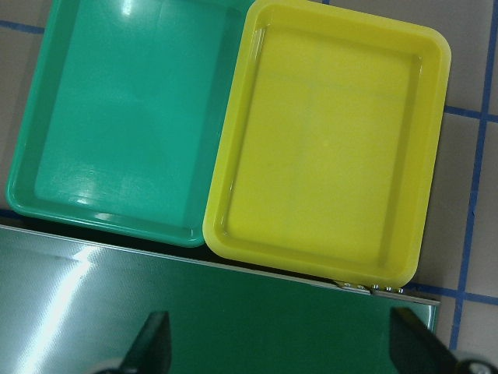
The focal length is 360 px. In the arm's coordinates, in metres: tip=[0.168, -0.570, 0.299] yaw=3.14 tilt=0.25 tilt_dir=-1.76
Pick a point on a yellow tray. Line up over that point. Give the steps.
Yellow tray: pixel (320, 186)
Spot straight below the gripper: (252, 267)
Offset right in the image ≈ 0.091 m
Offset up in the image ≈ 0.095 m
Image right, in the arm's axes = (cos(yaw), sin(yaw)) = (cos(3.14), sin(3.14)) = (-1.000, 0.002)
Image up, in the arm's axes = (-sin(yaw), cos(yaw)) = (-0.002, -1.000)
Move = offset right * image right + offset up * image up = 0.091 * (-1.000, 0.002) + 0.095 * (-0.002, -1.000) = (-0.091, -0.095) m
New position = tip + move = (0.168, -0.570) + (-0.091, -0.095) = (0.077, -0.665) m
Length of the move = sqrt((-0.091)^2 + (-0.095)^2) = 0.132 m
Lined up before moving (within 0.02 m)? 0.132 >= 0.02, so no
